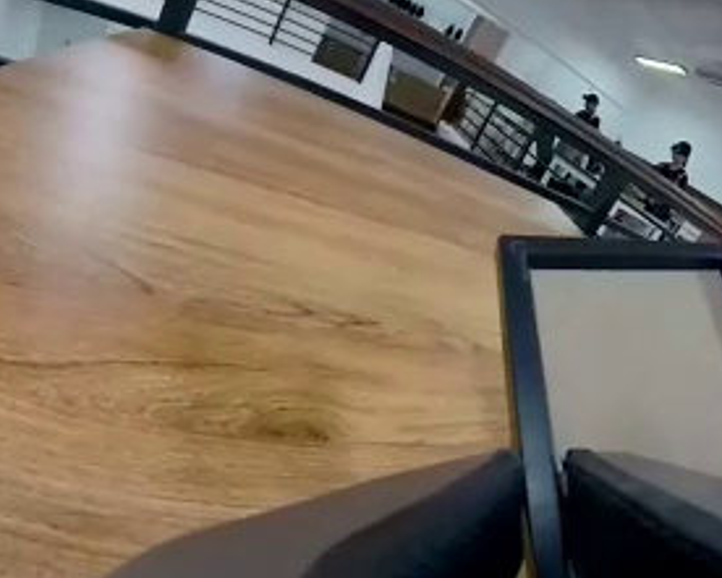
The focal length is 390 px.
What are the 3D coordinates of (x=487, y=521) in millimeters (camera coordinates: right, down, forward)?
(26, 56, 84)

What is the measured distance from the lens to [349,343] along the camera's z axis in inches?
10.26

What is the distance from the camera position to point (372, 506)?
0.270 feet

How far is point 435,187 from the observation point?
0.61 meters

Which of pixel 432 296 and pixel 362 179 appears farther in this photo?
pixel 362 179

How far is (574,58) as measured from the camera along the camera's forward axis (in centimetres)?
446.5

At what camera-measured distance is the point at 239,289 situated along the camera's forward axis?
267mm

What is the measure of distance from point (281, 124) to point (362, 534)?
56.4cm

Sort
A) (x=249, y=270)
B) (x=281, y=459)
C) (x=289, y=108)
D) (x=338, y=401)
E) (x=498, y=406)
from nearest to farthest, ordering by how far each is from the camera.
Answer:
(x=281, y=459)
(x=338, y=401)
(x=498, y=406)
(x=249, y=270)
(x=289, y=108)

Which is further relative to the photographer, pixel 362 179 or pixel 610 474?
pixel 362 179

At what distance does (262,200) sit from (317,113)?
37.0cm

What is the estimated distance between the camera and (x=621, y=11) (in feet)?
12.84

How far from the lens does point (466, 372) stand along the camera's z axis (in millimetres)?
272

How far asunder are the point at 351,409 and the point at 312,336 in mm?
56

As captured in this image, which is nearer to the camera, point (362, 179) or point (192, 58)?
point (362, 179)

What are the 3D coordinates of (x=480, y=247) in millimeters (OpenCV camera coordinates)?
(144, -52, 476)

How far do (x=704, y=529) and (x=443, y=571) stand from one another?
0.172 ft

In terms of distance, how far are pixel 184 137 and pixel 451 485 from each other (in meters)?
0.42

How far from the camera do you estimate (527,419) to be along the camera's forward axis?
0.352 ft

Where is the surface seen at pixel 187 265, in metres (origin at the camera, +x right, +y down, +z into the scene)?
(-0.111, -0.014, 0.266)

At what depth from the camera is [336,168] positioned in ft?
1.63

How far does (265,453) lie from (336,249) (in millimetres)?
195

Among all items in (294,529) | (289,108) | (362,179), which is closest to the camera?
(294,529)
